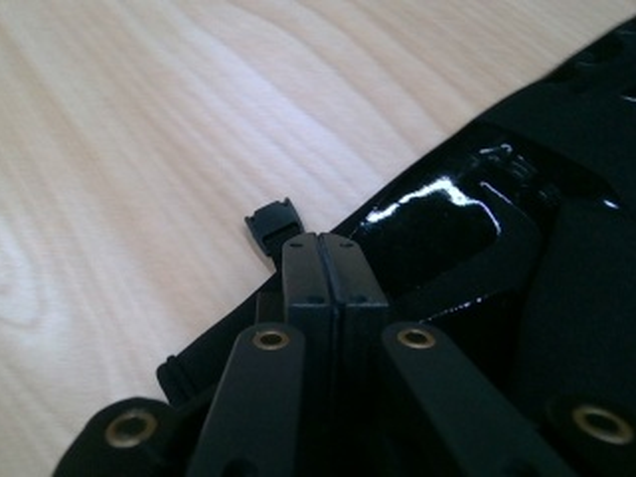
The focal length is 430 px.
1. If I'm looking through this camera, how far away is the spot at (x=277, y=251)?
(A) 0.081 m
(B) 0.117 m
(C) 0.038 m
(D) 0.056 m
(B)
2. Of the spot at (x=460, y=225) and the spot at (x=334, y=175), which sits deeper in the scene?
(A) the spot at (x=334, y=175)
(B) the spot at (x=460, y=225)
(A)
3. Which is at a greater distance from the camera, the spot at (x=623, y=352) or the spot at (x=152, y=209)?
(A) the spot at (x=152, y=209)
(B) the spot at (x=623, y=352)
(A)
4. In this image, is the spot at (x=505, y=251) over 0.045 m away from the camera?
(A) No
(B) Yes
(B)
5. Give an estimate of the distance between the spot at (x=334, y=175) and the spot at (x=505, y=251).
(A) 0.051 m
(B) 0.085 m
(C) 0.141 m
(A)
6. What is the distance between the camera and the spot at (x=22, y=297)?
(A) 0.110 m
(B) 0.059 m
(A)
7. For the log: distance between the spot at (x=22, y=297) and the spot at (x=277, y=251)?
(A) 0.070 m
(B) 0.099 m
(A)
